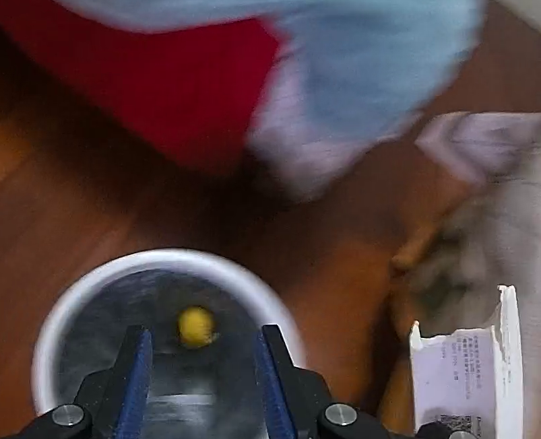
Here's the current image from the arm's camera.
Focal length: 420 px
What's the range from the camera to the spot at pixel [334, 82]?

0.407 m or so.

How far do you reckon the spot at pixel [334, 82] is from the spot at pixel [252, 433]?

~0.371 m

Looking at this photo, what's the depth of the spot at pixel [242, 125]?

Estimated at 0.580 m.

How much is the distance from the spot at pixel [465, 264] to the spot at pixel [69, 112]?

Straight line: 0.801 m.

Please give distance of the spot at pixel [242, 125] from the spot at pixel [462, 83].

Best guess: 1.077 m.

